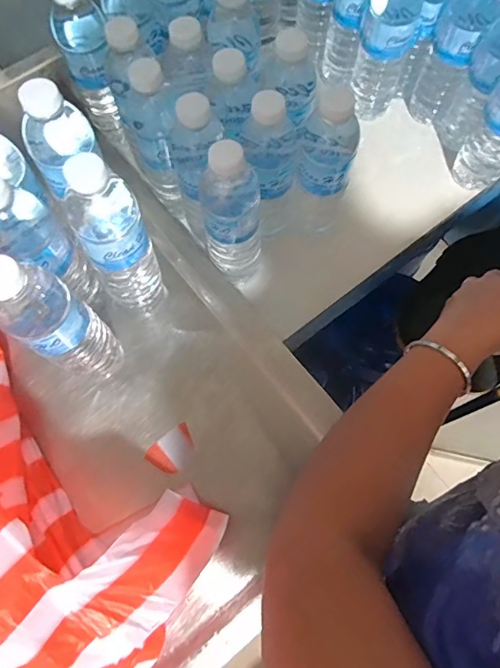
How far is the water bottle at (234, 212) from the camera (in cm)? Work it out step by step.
Edges: (231, 139), (237, 284)
Physical size ≈ 14.7 cm
Apparent size = sqrt((237 - 231)^2 + (284 - 139)^2) = 145 px
Focal length ≈ 460 px
Distance from the camera = focal length * physical size / apparent size = 460 * 14.7 / 145 = 46.6 cm
